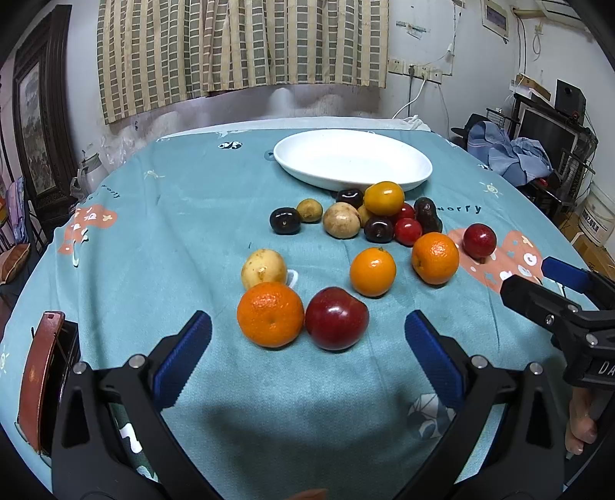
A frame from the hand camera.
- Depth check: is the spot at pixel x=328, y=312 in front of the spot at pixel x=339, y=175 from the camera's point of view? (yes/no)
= yes
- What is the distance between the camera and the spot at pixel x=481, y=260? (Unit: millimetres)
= 214
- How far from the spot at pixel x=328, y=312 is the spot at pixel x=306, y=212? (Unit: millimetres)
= 137
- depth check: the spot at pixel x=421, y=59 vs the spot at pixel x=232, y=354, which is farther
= spot at pixel x=421, y=59
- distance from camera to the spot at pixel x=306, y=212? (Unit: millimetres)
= 253
